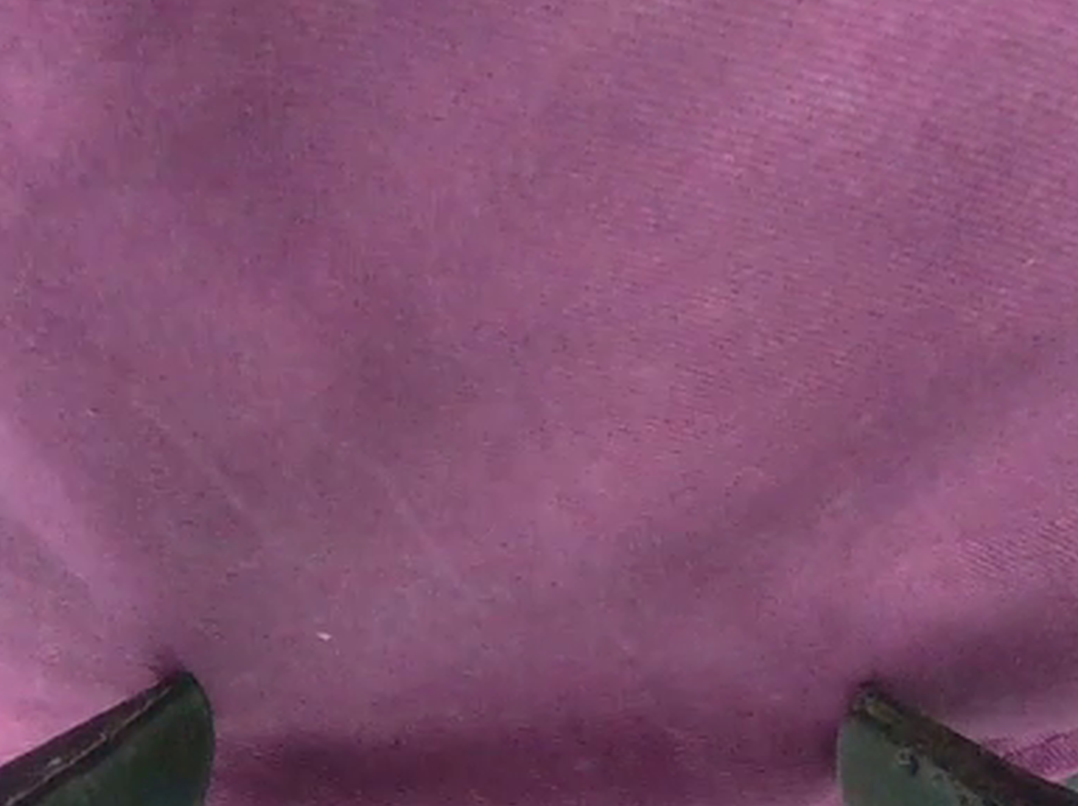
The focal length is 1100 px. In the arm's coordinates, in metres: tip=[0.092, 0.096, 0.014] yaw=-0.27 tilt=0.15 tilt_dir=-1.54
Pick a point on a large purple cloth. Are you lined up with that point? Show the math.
Large purple cloth: at (541, 331)
Where the gripper would land: (517, 700)
Offset right in the image ≈ 0.003 m
Offset up in the image ≈ 0.070 m
Image right, in the arm's axes = (cos(yaw), sin(yaw)) = (cos(-0.27), sin(-0.27)) = (0.964, -0.267)
Image up, in the arm's axes = (-sin(yaw), cos(yaw)) = (0.267, 0.964)
Move = offset right × image right + offset up × image up = 0.003 × (0.964, -0.267) + 0.070 × (0.267, 0.964) = (0.022, 0.067) m
New position = tip + move = (0.092, 0.096) + (0.022, 0.067) = (0.114, 0.163) m
Distance to move = √(0.022² + 0.067²) = 0.071 m
Lined up (within 0.02 m)? 0.071 ≥ 0.02, so no
